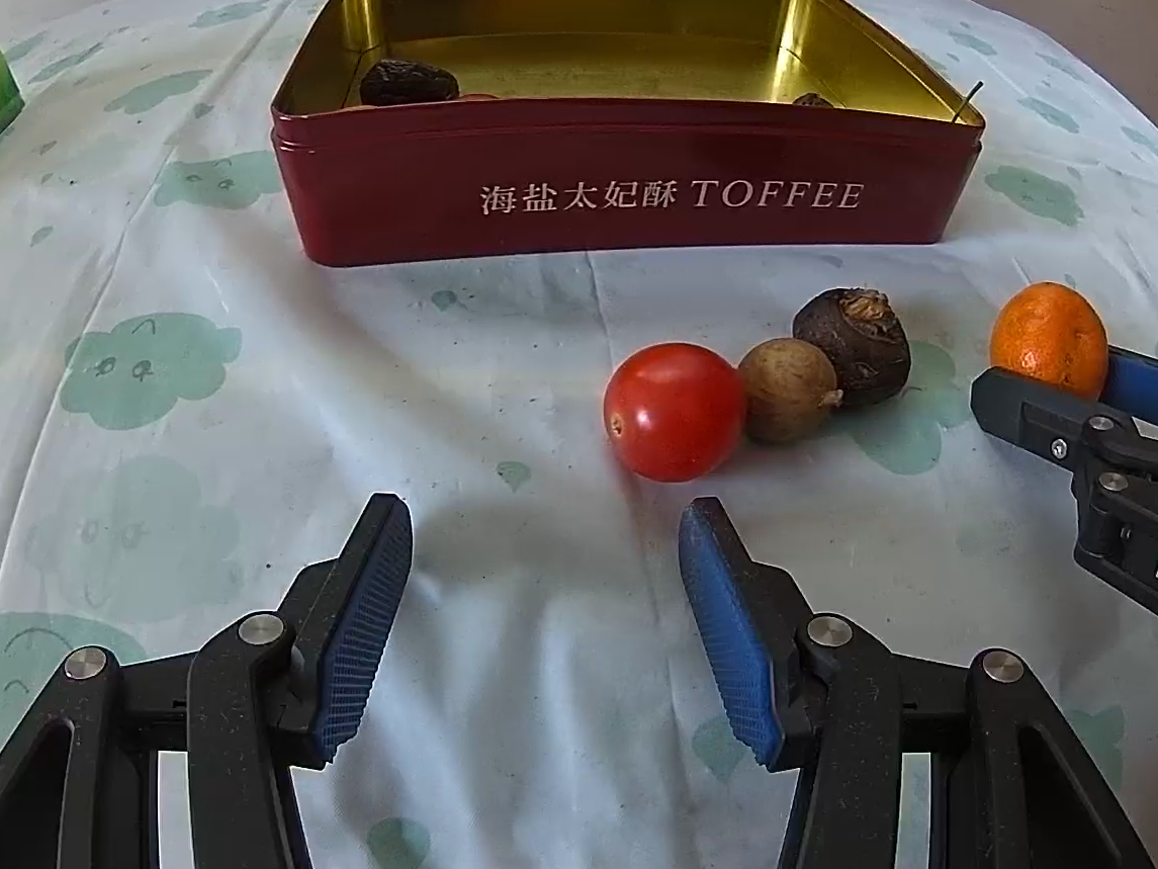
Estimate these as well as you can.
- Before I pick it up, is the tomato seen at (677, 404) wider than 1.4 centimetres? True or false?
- true
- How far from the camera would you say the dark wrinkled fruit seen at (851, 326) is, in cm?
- 14.5 centimetres
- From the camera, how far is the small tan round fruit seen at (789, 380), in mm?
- 133 millimetres
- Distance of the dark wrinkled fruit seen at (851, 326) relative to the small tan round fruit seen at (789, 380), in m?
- 0.029 metres
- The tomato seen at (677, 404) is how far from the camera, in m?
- 0.126 metres
